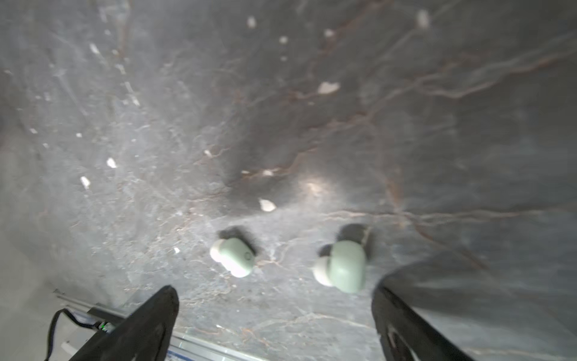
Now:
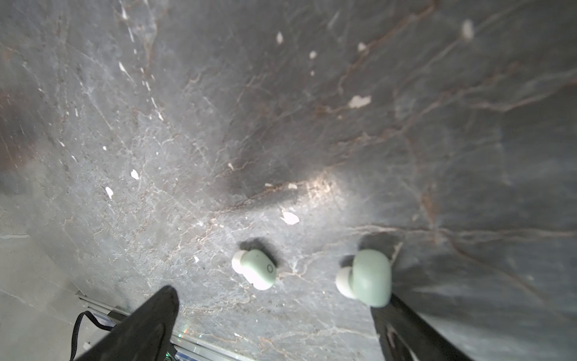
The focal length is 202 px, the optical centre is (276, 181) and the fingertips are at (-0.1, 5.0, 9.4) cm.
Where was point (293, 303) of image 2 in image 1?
[272, 291]
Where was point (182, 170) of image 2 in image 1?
[159, 157]
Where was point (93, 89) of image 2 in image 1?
[65, 72]
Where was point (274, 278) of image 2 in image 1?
[252, 266]
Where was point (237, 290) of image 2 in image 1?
[217, 281]
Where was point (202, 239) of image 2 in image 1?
[182, 229]
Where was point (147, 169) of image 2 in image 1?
[123, 157]
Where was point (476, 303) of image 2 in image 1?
[438, 283]
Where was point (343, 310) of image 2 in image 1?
[319, 295]
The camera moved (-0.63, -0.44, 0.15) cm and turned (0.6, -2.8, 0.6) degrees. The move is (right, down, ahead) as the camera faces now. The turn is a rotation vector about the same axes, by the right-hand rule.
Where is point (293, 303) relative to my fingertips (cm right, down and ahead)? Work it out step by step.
Match in image 1: (272, 291)
Lens distortion: small
Without the rotation = (272, 291) rotated by (-0.6, 2.8, -0.6) degrees = (283, 294)
Parallax in x = 283 − 293 = -10 px
Pixels from centre = 283 − 276 = 7 px
Depth = (focal length × move right − pixels from centre × move ahead) ÷ parallax = (202 × (-0.63) − 7 × 0.15) ÷ (-10) = (-127.26 − 1.05) ÷ (-10) = -128.31 ÷ (-10) = 12.8 cm
Right of the camera ≈ 1.1 cm
Down from the camera ≈ 7.2 cm
Offset = (right, down, depth) − fingertips = (1.1, 7.2, 12.8) − (-0.1, 5.0, 9.4) = (1.2, 2.2, 3.4) cm
Is that point where the fingertips would close? no
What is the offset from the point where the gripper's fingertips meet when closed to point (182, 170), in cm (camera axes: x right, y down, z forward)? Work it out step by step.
Match in image 1: (159, 157)
Lens distortion: small
Without the rotation = (159, 157) rotated by (-0.6, 2.8, -0.6) degrees = (172, 161)
Parallax in x = 172 − 182 = -10 px
Pixels from centre = 172 − 276 = -104 px
Depth = (focal length × move right − pixels from centre × move ahead) ÷ parallax = (202 × (-0.63) − (-104) × 0.15) ÷ (-10) = (-127.26 − (-15.6)) ÷ (-10) = -111.66 ÷ (-10) = 11.2 cm
Right of the camera = (x − centre x) × depth ÷ focal length = (182 − 276) × 11.2 ÷ 202 = -5.2 cm
Down from the camera = (y − centre y) × depth ÷ focal length = (170 − 181) × 11.2 ÷ 202 = -0.6 cm
Offset = (right, down, depth) − fingertips = (-5.2, -0.6, 11.2) − (-0.1, 5.0, 9.4) = (-5.1, -5.6, 1.8) cm
Is that point where the fingertips would close? no
